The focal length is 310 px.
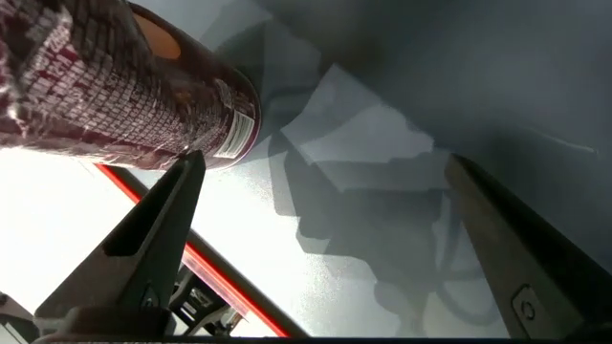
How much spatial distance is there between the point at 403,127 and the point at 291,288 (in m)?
0.116

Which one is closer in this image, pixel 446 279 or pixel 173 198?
pixel 173 198

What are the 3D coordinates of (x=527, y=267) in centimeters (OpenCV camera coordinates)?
(5.5, 2.4, 7.6)

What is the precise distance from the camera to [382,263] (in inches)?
7.15

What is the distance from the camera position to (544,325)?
7.2 cm

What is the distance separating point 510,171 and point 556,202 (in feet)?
0.090

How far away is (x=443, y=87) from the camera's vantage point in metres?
0.176

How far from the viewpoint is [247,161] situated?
0.639ft

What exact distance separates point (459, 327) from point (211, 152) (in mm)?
164

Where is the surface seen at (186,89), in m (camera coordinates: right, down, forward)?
(-0.041, -0.028, 0.109)

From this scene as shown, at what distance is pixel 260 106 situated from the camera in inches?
7.43

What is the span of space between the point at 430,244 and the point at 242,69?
0.154 meters

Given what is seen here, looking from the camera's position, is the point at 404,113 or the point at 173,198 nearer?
the point at 173,198

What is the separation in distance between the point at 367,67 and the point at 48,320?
0.175 metres

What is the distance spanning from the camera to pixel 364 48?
0.604ft

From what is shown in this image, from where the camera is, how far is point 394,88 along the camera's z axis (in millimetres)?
180

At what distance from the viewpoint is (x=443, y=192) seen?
17.4 centimetres

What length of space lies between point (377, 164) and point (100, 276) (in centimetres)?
14.5

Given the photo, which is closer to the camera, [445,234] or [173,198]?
[173,198]

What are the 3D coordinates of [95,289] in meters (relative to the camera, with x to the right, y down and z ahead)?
(-0.044, 0.025, 0.066)

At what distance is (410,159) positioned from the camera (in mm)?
178
